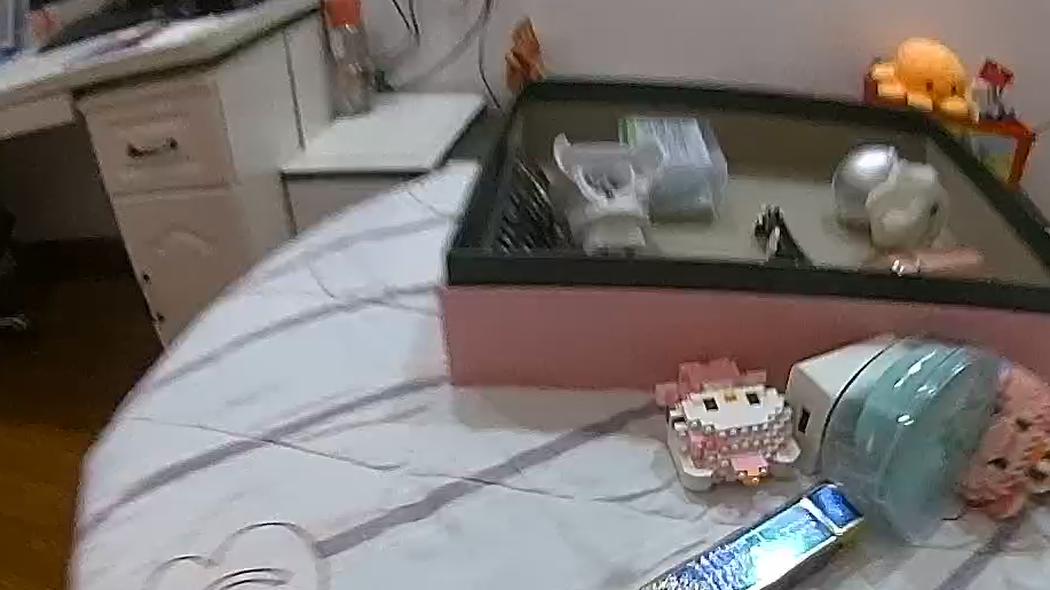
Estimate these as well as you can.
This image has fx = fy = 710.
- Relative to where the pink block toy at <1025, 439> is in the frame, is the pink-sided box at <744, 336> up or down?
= up
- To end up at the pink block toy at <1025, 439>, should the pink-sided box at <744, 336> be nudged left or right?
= right
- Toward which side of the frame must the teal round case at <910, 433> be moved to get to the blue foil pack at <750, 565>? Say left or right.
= left
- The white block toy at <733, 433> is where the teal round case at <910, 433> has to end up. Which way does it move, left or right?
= left
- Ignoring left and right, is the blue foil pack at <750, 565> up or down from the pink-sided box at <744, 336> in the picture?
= down
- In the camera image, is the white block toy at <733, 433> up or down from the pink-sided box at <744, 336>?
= down
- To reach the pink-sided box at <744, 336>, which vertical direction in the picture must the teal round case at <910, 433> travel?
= up
